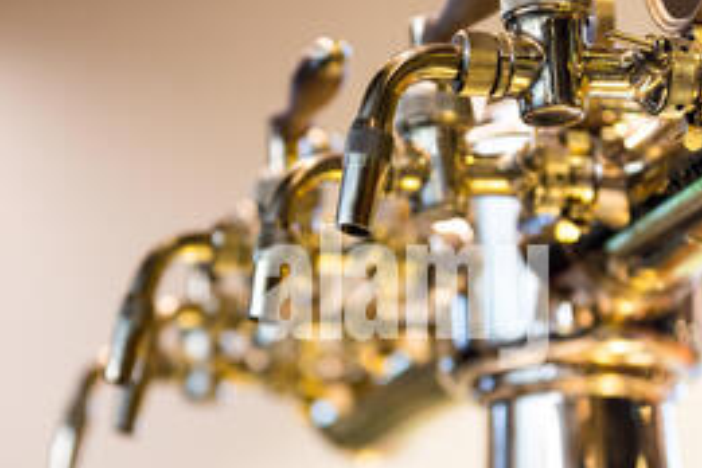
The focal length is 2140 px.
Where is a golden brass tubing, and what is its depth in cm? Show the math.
Pixel: (380, 130)
Endpoints: (340, 224), (426, 47)
Apparent size = √((426 - 340)² + (224 - 47)²) = 197 px
Actual size ≈ 7.9 cm
Distance from the camera = focal length × actual size / apparent size = 2140 × 7.9 / 197 = 85.8 cm
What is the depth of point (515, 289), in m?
1.048
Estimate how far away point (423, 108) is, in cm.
97.3
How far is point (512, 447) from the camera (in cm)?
103.8
